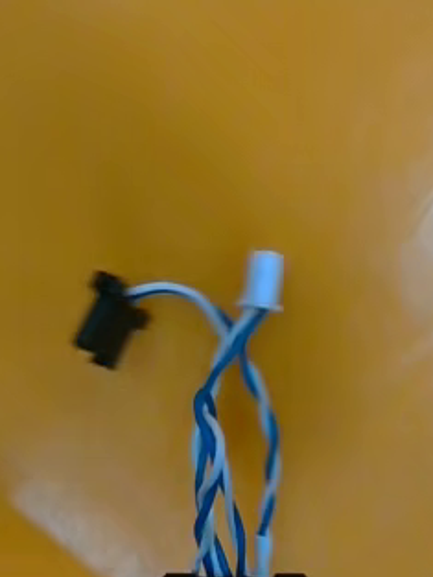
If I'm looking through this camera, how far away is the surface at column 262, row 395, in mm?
119 millimetres
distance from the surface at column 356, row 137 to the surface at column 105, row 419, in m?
0.059 metres
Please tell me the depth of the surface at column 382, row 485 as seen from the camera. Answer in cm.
12.5 centimetres
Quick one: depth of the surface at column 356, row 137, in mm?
104 millimetres
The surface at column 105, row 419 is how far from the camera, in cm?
11.9 centimetres
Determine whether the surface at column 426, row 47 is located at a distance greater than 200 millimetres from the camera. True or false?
false
